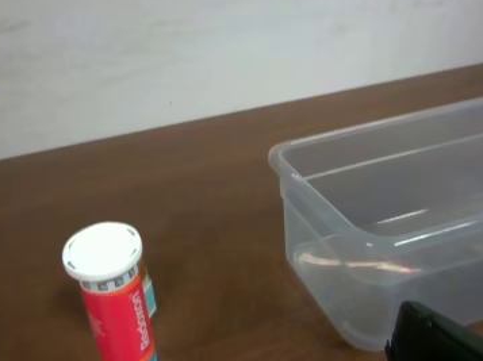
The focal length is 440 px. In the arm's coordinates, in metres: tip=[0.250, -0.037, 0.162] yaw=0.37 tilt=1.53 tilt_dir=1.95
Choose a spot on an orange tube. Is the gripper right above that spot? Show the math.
Orange tube: at (118, 326)
Where the gripper would land: below the image
Gap right in the image ≈ -0.035 m
Gap up in the image ≈ 0.068 m
Image right, in the arm's axes = (cos(yaw), sin(yaw)) = (cos(0.37), sin(0.37)) = (0.932, 0.362)
Image up, in the arm's axes = (-sin(yaw), cos(yaw)) = (-0.362, 0.932)
Move = gap right * image right + gap up * image up = -0.035 * (0.932, 0.362) + 0.068 * (-0.362, 0.932) = (-0.057, 0.051) m
Target = tip + move = (0.250, -0.037) + (-0.057, 0.051) = (0.193, 0.014) m
Length of the move = sqrt((-0.057)^2 + 0.051^2) = 0.076 m
Lined up (within 0.02 m)? 0.076 >= 0.02, so no
